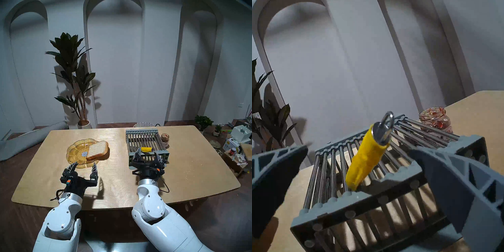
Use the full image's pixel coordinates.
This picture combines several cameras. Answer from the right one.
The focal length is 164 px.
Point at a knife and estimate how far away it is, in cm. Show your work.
Pixel: (365, 159)
Edges: (360, 144), (381, 158)
Span in the image = √((381 - 360)² + (158 - 144)²) = 25 px
Physical span ≈ 1.8 cm
Depth = focal length · physical span / span in the image = 164 · 1.8 / 25 = 11.8 cm
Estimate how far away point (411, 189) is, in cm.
15.0
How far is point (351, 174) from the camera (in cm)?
14.6
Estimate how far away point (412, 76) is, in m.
1.891
